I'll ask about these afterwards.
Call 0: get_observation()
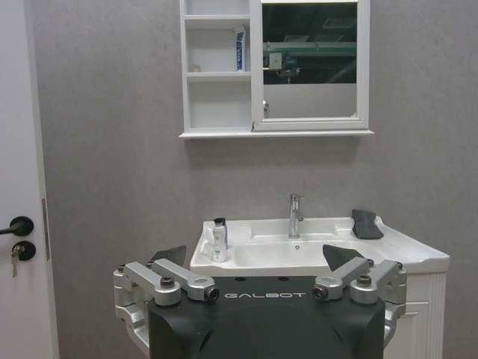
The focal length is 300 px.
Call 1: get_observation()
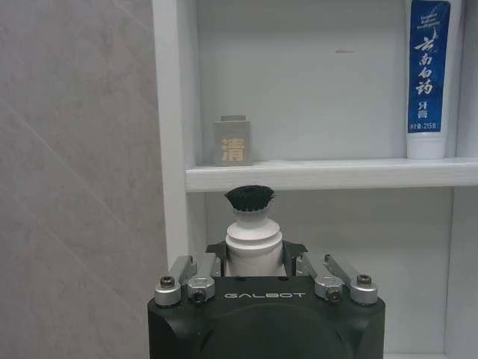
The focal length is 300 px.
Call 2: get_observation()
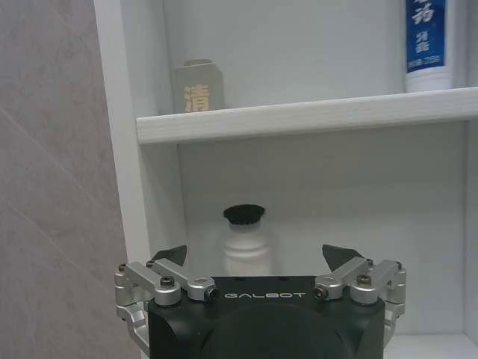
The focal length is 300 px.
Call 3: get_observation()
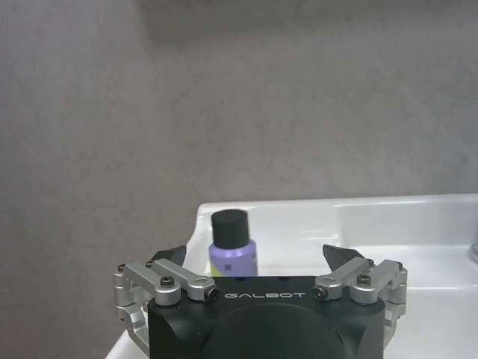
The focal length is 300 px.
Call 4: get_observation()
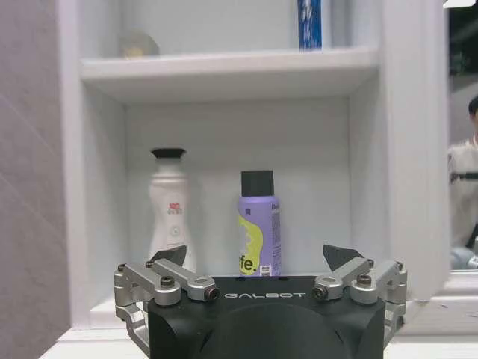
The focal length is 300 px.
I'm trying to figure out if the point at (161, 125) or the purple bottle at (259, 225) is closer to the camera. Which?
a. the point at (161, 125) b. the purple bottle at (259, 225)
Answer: b
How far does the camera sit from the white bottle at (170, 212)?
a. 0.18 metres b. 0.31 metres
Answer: b
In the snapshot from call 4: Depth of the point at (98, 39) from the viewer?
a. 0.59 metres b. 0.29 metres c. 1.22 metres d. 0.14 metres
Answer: b
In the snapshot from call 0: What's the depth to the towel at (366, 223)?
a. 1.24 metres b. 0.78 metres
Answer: a
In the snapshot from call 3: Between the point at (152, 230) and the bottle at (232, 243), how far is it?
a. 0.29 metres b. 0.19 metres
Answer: a
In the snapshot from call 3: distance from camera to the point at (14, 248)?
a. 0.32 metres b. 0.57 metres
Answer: b
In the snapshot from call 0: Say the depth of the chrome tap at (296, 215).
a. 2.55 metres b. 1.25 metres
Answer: b
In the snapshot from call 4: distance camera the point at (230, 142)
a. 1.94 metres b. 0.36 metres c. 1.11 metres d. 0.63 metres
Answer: b
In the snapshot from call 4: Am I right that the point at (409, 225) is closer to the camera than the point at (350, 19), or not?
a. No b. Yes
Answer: b
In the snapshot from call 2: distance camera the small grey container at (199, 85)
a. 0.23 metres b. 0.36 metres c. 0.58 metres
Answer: a
